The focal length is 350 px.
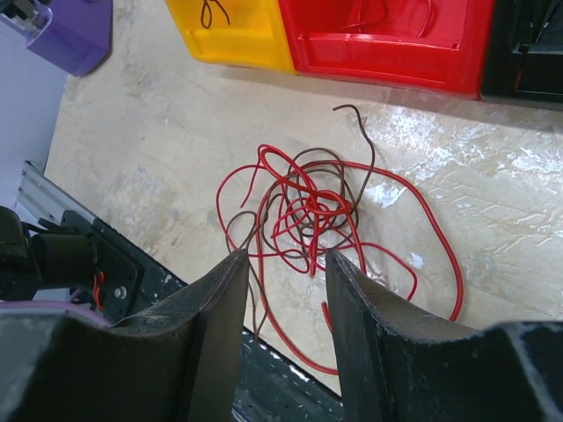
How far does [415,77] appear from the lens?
7.49 inches

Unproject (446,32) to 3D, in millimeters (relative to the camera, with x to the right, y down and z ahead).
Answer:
(98, -114, 212)

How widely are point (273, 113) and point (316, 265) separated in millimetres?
131

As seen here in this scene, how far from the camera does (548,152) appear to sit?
180 mm

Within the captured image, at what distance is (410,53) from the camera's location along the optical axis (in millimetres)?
184

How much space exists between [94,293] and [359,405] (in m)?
0.409

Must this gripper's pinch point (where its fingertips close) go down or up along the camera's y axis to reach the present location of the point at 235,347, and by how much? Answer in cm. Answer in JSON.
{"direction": "down", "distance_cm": 2.6}

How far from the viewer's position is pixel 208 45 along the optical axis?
0.283 m

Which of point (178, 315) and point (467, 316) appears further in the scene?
point (467, 316)

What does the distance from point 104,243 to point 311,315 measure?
0.282 meters

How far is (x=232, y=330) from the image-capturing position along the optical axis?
0.112 metres

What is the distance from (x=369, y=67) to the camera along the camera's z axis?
0.204 meters

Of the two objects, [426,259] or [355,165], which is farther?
[355,165]

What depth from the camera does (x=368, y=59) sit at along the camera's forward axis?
0.201m

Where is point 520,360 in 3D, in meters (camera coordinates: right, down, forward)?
(0.021, 0.013, 0.031)

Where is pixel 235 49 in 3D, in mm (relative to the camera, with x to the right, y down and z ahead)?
(-41, -130, 268)

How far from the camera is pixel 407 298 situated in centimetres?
21.5

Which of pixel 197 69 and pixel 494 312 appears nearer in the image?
pixel 494 312

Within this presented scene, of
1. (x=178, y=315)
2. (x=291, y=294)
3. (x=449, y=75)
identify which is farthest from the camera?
(x=291, y=294)

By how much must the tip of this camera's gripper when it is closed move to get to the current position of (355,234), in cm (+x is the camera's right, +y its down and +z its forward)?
(4.6, -0.6, 8.1)

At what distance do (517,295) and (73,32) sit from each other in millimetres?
526

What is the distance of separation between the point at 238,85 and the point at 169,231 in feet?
0.529

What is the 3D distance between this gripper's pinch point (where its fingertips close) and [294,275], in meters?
0.119

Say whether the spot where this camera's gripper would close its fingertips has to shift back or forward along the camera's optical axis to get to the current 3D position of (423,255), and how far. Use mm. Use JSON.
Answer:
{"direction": "forward", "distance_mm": 63}

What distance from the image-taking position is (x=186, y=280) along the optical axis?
337 mm

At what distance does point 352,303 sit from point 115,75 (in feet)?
1.563

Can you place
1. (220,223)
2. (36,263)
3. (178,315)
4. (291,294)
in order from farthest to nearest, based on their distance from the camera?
1. (36,263)
2. (220,223)
3. (291,294)
4. (178,315)
